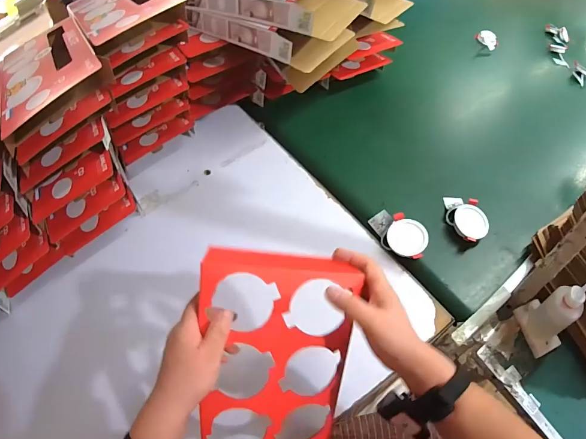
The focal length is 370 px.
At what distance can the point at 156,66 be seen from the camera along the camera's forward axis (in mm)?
641

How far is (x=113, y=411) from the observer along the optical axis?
1.668 ft

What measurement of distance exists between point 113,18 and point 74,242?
1.424ft

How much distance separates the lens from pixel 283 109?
87.5 cm

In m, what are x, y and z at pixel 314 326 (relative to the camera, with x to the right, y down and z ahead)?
(0.022, 0.114, 0.384)

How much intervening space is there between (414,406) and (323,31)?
0.626m

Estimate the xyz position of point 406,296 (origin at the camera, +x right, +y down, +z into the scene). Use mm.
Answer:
(191, 130, 593)

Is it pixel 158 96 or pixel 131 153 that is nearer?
pixel 158 96

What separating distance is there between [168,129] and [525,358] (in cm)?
87.1

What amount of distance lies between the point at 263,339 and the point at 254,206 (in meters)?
0.372

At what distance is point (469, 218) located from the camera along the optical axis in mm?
640

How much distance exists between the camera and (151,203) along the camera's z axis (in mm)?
765

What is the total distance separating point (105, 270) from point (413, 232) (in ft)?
1.958

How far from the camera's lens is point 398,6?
764mm

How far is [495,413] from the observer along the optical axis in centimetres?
30.0

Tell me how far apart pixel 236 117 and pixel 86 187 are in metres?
0.416

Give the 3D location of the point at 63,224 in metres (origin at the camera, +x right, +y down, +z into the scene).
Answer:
(-0.459, 0.000, 0.631)

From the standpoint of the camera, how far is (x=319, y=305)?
0.382 metres

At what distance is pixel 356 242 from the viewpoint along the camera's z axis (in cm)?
65.5
